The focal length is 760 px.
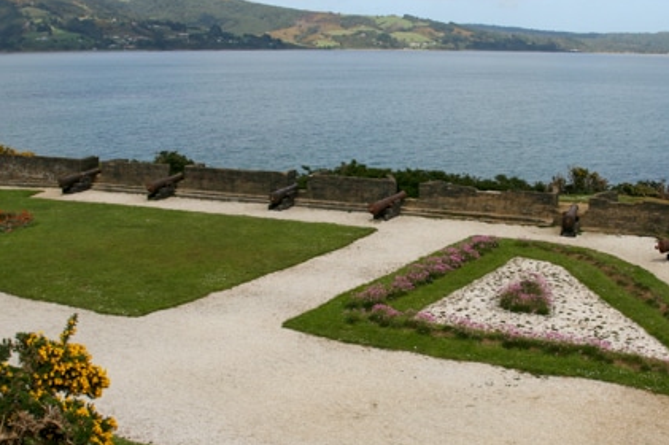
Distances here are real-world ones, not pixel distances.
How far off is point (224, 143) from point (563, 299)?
54.9 m

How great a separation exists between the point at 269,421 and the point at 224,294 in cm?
722

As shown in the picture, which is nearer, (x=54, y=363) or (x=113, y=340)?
(x=54, y=363)

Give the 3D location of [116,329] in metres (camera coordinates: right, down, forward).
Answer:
(-4.60, 2.29, 16.70)

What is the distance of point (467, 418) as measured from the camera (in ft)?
39.8

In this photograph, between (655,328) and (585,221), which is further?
(585,221)

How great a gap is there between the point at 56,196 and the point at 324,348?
20.2 meters

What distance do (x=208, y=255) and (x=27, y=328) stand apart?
678 cm

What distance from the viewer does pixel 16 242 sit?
948 inches

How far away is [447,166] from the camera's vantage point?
56.5 metres

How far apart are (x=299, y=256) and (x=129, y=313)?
6.10 m

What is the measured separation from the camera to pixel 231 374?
1419cm

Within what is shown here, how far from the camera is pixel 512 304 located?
1734 centimetres

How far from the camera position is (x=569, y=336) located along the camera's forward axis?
51.1 feet

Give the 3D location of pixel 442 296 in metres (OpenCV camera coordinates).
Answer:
(2.64, 1.81, 18.45)

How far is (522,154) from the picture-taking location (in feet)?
207

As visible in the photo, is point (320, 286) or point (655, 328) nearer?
point (655, 328)

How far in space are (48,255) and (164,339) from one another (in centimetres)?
802

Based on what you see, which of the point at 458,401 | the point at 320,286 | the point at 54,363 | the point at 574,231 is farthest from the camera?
the point at 574,231

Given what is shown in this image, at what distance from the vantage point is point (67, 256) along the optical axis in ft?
73.3

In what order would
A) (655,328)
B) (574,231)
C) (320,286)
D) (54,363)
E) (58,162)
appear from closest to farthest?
(54,363) < (655,328) < (320,286) < (574,231) < (58,162)

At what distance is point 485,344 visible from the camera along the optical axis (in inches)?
604

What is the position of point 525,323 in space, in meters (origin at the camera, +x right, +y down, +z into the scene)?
(4.21, 2.23, 16.47)
